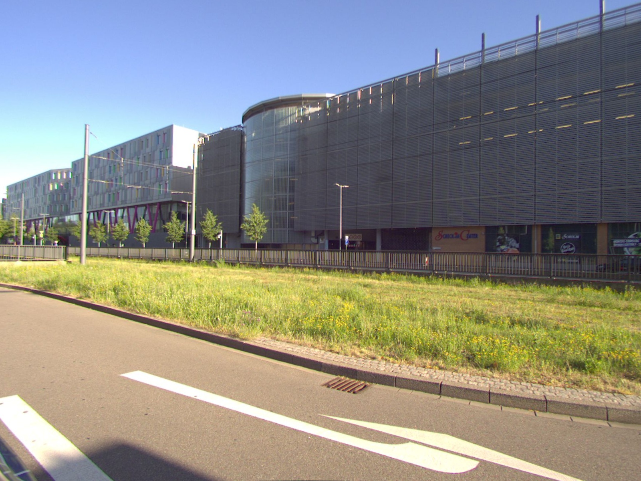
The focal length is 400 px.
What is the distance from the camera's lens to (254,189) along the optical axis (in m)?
66.4

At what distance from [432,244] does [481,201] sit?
31.4 ft

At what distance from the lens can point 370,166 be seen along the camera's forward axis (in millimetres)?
53202

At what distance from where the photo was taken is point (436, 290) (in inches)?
625

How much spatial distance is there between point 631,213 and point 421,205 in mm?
19722

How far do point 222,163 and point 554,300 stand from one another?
2749 inches

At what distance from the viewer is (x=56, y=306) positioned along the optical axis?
1022 cm

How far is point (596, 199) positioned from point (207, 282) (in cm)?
3734

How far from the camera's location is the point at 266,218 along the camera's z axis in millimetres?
64415

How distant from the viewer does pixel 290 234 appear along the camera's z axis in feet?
205

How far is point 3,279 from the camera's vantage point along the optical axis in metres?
14.8

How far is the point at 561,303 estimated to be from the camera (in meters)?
12.2

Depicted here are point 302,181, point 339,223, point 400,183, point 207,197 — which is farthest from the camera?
point 207,197

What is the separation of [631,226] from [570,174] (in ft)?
21.8

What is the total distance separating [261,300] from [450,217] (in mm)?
39307

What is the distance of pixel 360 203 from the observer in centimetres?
5358

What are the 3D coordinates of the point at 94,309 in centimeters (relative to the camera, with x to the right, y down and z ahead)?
(-555, 164, 964)

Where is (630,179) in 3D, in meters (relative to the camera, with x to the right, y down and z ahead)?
(27.22, -5.23, 36.10)

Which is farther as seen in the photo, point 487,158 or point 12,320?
point 487,158

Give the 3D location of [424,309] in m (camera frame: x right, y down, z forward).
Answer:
(2.45, 1.57, 9.50)

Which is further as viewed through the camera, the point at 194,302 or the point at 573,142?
the point at 573,142

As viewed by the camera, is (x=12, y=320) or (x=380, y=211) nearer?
(x=12, y=320)

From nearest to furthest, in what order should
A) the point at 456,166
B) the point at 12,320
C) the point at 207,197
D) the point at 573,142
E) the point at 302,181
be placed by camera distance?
the point at 12,320 → the point at 573,142 → the point at 456,166 → the point at 302,181 → the point at 207,197
